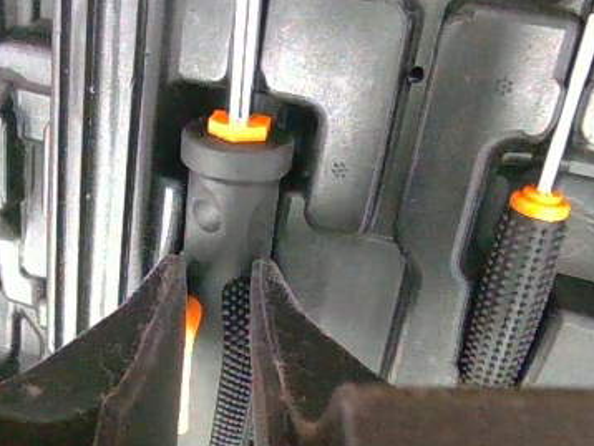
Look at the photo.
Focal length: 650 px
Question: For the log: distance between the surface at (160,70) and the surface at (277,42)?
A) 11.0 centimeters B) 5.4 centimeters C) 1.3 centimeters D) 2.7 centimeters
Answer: D)

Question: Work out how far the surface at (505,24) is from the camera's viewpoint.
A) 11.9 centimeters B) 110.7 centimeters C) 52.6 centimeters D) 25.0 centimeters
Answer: A)

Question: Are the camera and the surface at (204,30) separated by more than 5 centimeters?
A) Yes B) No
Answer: A)

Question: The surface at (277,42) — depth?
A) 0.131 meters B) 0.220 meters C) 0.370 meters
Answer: A)

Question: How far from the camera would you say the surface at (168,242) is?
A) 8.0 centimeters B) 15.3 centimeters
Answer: B)

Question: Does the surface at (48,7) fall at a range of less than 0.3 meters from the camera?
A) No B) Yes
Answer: B)

